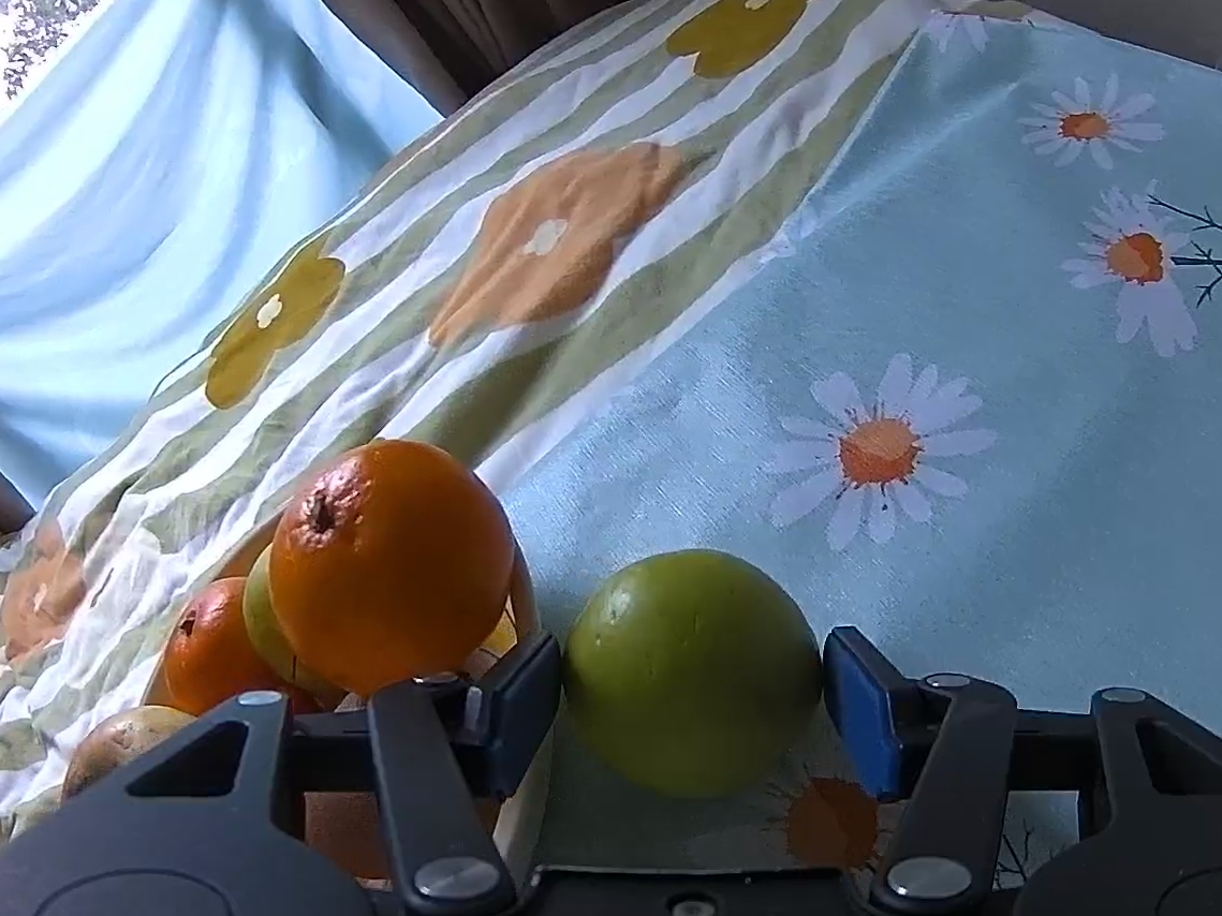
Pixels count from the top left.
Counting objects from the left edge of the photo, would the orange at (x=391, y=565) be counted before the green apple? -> yes
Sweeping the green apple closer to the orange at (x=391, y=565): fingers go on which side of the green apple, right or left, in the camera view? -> right
